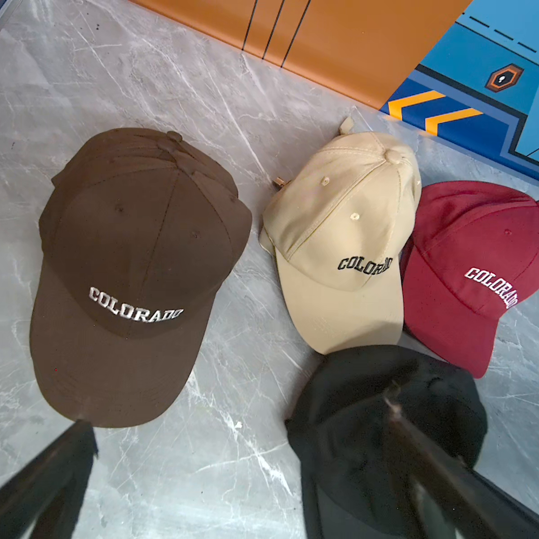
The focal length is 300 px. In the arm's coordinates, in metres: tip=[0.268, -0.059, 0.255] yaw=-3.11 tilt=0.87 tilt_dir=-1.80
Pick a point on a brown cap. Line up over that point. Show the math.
Brown cap: pixel (145, 221)
Where the gripper would land: (174, 402)
Offset right in the image ≈ -0.042 m
Offset up in the image ≈ 0.121 m
Image right, in the arm's axes = (cos(yaw), sin(yaw)) = (cos(-3.11), sin(-3.11)) = (-1.000, -0.032)
Image up, in the arm's axes = (-sin(yaw), cos(yaw)) = (0.032, -1.000)
Move = offset right × image right + offset up × image up = -0.042 × (-1.000, -0.032) + 0.121 × (0.032, -1.000) = (0.046, -0.120) m
Target = tip + move = (0.268, -0.059) + (0.046, -0.120) = (0.314, -0.179) m
Distance to move = √(0.046² + (-0.120)²) = 0.129 m
Already lined up (within 0.02 m)? 0.129 ≥ 0.02, so no
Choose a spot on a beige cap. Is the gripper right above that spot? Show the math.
Beige cap: pixel (337, 229)
Where the gripper would land: (174, 402)
Offset right in the image ≈ 0.145 m
Offset up in the image ≈ 0.157 m
Image right, in the arm's axes = (cos(yaw), sin(yaw)) = (cos(-3.11), sin(-3.11)) = (-1.000, -0.032)
Image up, in the arm's axes = (-sin(yaw), cos(yaw)) = (0.032, -1.000)
Move = offset right × image right + offset up × image up = 0.145 × (-1.000, -0.032) + 0.157 × (0.032, -1.000) = (-0.140, -0.162) m
Target = tip + move = (0.268, -0.059) + (-0.140, -0.162) = (0.128, -0.221) m
Distance to move = √((-0.140)² + (-0.162)²) = 0.214 m
Lined up (within 0.02 m)? 0.214 ≥ 0.02, so no
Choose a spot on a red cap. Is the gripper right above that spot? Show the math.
Red cap: pixel (478, 257)
Where the gripper would land: (174, 402)
Offset right in the image ≈ 0.357 m
Offset up in the image ≈ 0.158 m
Image right, in the arm's axes = (cos(yaw), sin(yaw)) = (cos(-3.11), sin(-3.11)) = (-1.000, -0.032)
Image up, in the arm's axes = (-sin(yaw), cos(yaw)) = (0.032, -1.000)
Move = offset right × image right + offset up × image up = 0.357 × (-1.000, -0.032) + 0.158 × (0.032, -1.000) = (-0.352, -0.169) m
Target = tip + move = (0.268, -0.059) + (-0.352, -0.169) = (-0.084, -0.228) m
Distance to move = √((-0.352)² + (-0.169)²) = 0.390 m
Lined up (within 0.02 m)? 0.390 ≥ 0.02, so no
